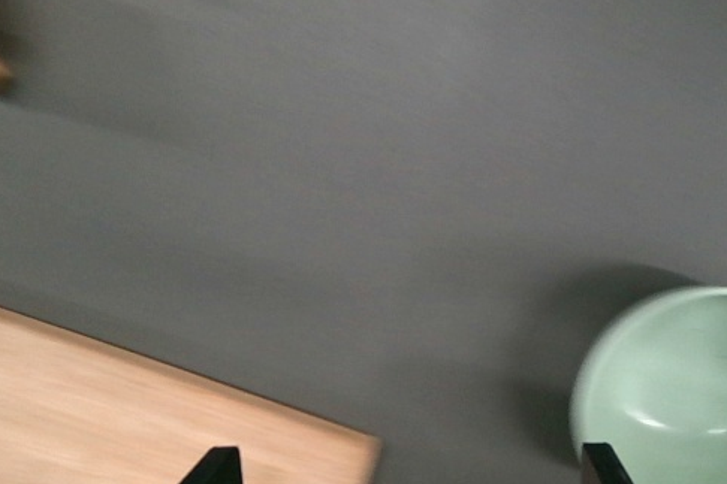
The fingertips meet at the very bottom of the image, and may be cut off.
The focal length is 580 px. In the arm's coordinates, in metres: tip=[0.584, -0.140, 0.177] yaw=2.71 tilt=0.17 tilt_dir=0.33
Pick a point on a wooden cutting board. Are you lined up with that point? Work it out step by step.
Wooden cutting board: at (84, 429)
Going straight down, the gripper lands at: (471, 303)
Gap right in the image ≈ -0.257 m
Gap up in the image ≈ -0.085 m
Image right, in the arm's axes = (cos(yaw), sin(yaw)) = (cos(2.71), sin(2.71)) = (-0.908, 0.418)
Image up, in the arm's axes = (-sin(yaw), cos(yaw)) = (-0.418, -0.908)
Move = gap right × image right + gap up × image up = -0.257 × (-0.908, 0.418) + (-0.085) × (-0.418, -0.908) = (0.269, -0.030) m
Goal = tip + move = (0.584, -0.140) + (0.269, -0.030) = (0.853, -0.170) m
Length of the move = √(0.269² + (-0.030)²) = 0.271 m
Lined up (within 0.02 m)? 0.271 ≥ 0.02, so no
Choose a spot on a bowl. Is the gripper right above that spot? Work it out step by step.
Bowl: at (726, 395)
Going straight down, the gripper lands at: (471, 303)
Gap right in the image ≈ 0.145 m
Gap up in the image ≈ -0.049 m
Image right, in the arm's axes = (cos(yaw), sin(yaw)) = (cos(2.71), sin(2.71)) = (-0.908, 0.418)
Image up, in the arm's axes = (-sin(yaw), cos(yaw)) = (-0.418, -0.908)
Move = gap right × image right + gap up × image up = 0.145 × (-0.908, 0.418) + (-0.049) × (-0.418, -0.908) = (-0.111, 0.105) m
Goal = tip + move = (0.584, -0.140) + (-0.111, 0.105) = (0.473, -0.035) m
Length of the move = √((-0.111)² + 0.105²) = 0.153 m
Lined up (within 0.02 m)? 0.153 ≥ 0.02, so no
